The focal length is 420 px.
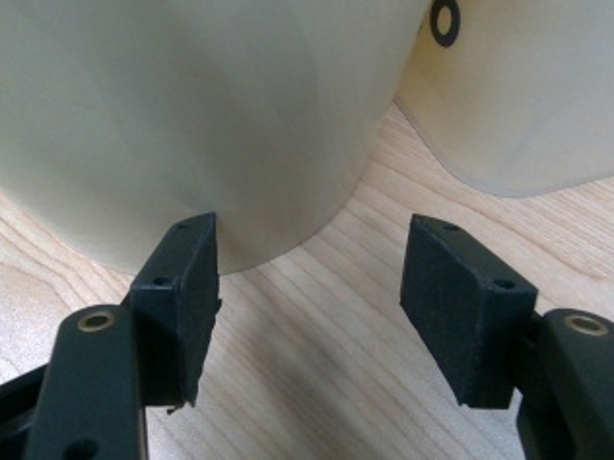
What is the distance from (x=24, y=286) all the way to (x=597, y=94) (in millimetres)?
176

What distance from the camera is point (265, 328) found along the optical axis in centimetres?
12.6

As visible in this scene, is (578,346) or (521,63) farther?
(521,63)

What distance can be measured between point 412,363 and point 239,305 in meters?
0.053

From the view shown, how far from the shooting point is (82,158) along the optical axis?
0.273 ft

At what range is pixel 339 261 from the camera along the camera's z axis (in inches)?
5.45

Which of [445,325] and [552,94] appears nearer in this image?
[445,325]

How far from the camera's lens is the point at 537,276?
0.139 meters

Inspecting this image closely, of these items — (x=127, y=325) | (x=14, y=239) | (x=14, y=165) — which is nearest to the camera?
(x=127, y=325)

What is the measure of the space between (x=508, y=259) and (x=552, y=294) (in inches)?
0.62

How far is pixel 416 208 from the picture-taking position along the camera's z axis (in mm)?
150

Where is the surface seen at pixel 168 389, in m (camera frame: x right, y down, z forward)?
(-0.024, 0.027, 0.070)

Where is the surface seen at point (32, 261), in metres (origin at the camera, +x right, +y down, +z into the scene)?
(-0.092, 0.010, 0.133)

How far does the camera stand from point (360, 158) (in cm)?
12.4

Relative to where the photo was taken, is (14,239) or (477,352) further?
(14,239)

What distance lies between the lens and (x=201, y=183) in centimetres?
8.4

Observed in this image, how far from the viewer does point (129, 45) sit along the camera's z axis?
0.217 ft

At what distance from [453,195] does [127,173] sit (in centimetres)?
11.1

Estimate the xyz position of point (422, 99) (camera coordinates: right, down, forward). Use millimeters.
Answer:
(41, -47, 155)

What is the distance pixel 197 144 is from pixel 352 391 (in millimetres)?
78

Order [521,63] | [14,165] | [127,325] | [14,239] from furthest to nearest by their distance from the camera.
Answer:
[14,239], [521,63], [14,165], [127,325]

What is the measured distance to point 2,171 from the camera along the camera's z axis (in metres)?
0.087
